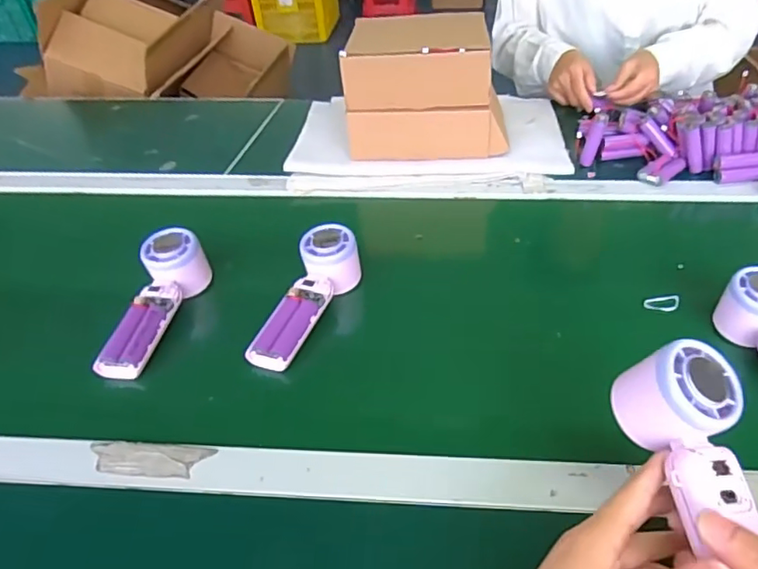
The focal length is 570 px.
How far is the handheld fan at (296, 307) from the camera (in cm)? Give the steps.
Endpoints: (346, 225), (275, 372)
Actual size ≈ 16.2 cm
Size in pixels = √((346 - 275)² + (372 - 225)²) = 163 px
Depth = focal length × actual size / size in pixels = 570 × 16.2 / 163 = 56.7 cm
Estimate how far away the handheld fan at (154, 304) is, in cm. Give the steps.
Endpoints: (190, 230), (129, 380)
Actual size ≈ 16.0 cm
Size in pixels = √((190 - 129)² + (380 - 230)²) = 162 px
Depth = focal length × actual size / size in pixels = 570 × 16.0 / 162 = 56.3 cm
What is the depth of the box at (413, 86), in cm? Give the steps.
Endpoints: (342, 93), (495, 93)
Actual size ≈ 22.0 cm
Size in pixels = 495 - 342 = 153 px
Depth = focal length × actual size / size in pixels = 570 × 22.0 / 153 = 82.0 cm
